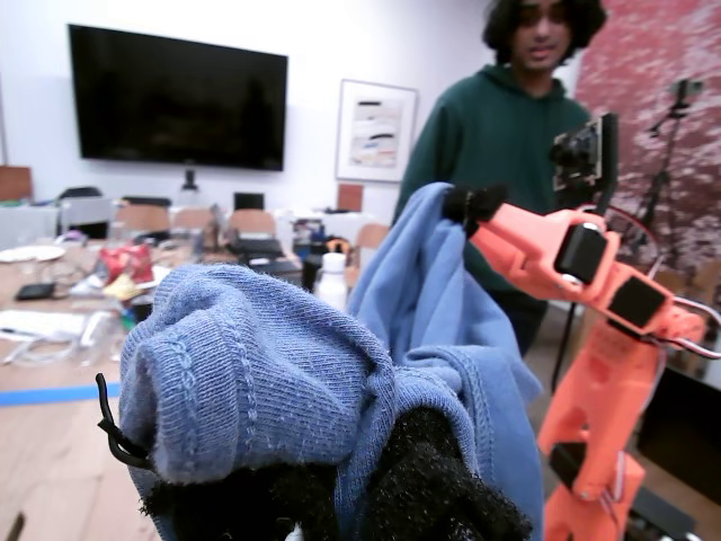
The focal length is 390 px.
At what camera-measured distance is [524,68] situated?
3.500 feet

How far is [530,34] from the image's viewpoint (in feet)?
3.33

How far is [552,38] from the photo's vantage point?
1.00 metres
